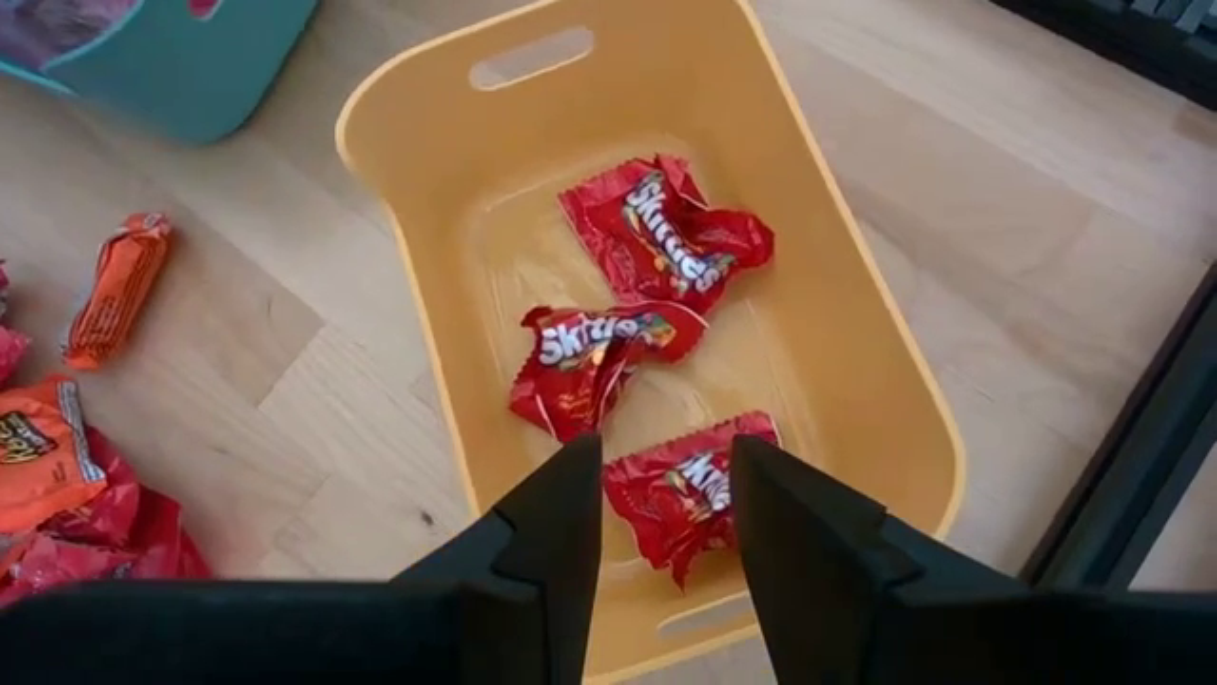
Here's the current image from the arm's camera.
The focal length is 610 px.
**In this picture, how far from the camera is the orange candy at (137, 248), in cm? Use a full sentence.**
The z-distance from the camera to the orange candy at (137, 248) is 27.0 cm.

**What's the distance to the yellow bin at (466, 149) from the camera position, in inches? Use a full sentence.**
Looking through the camera, the yellow bin at (466, 149) is about 9.6 in away.

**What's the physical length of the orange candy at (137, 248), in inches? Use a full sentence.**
Judging from the image, the orange candy at (137, 248) is about 2.9 in long.

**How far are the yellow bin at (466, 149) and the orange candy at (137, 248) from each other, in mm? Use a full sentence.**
The segment joining the yellow bin at (466, 149) and the orange candy at (137, 248) has a length of 159 mm.

